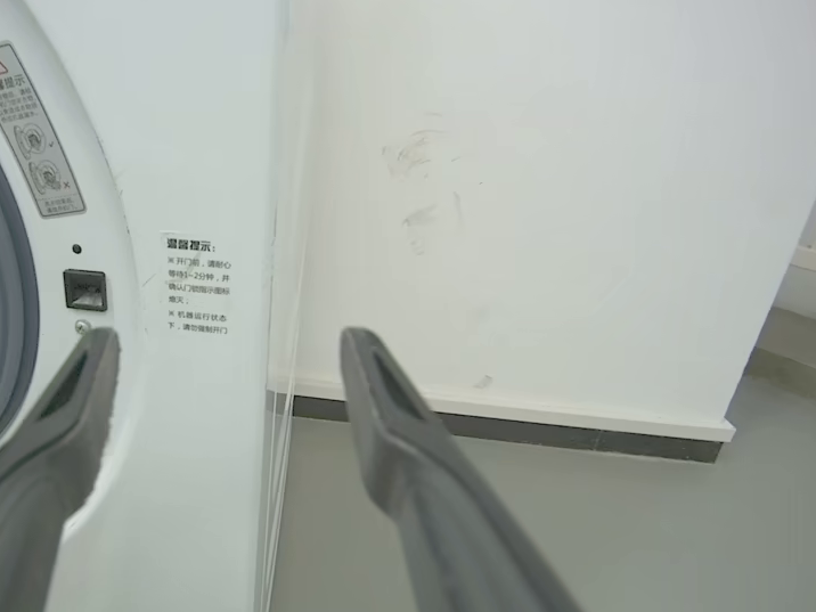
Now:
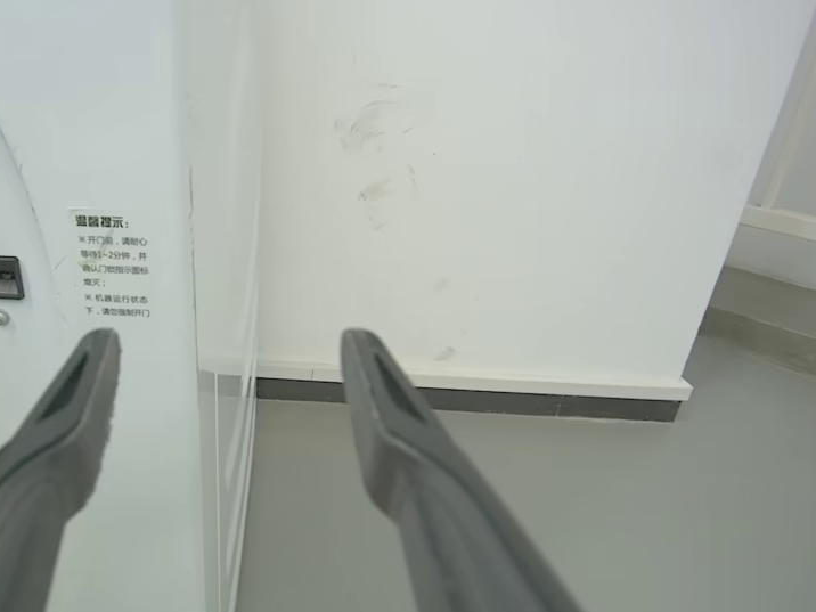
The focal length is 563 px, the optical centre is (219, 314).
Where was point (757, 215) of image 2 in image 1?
[809, 257]
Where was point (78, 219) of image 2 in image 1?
[169, 242]
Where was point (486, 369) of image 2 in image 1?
[523, 399]
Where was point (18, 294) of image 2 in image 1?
[102, 306]
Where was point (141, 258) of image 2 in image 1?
[224, 279]
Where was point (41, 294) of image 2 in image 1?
[124, 307]
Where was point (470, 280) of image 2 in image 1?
[511, 310]
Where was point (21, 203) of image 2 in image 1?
[116, 224]
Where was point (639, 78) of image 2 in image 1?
[692, 116]
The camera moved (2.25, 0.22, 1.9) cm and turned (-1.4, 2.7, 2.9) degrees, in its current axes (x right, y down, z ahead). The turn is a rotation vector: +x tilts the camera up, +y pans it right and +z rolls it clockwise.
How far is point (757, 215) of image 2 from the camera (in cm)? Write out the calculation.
In image 1: (809, 257)
Lens distortion: too large to triangulate
Depth by eye ≈ 119.2 cm
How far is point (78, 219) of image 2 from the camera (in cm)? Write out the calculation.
In image 1: (169, 242)
Lens distortion: small
Without the rotation = (169, 242) rotated by (1.4, -2.7, -2.9) degrees = (138, 231)
Disparity in x = 138 − 78 = 60 px
Pixels from centre = 138 − 219 = -81 px
Depth = (focal length × move right − pixels from centre × move ahead) ÷ disparity = (563 × 2.25 − (-81) × 1.9) ÷ 60 = (1266.75 − (-153.9)) ÷ 60 = 1420.65 ÷ 60 = 23.7 cm
